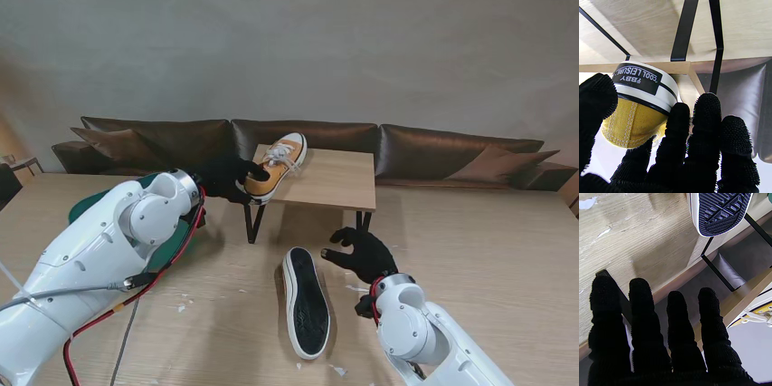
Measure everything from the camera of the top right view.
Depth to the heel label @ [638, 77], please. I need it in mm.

110 millimeters.

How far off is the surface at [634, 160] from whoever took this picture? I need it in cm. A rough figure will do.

11 centimeters.

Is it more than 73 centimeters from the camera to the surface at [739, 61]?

No.

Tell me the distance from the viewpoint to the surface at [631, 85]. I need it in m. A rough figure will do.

0.11 meters.

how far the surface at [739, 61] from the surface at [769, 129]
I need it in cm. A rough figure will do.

16 centimeters.

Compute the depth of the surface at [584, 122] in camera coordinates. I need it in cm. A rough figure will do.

6 centimeters.

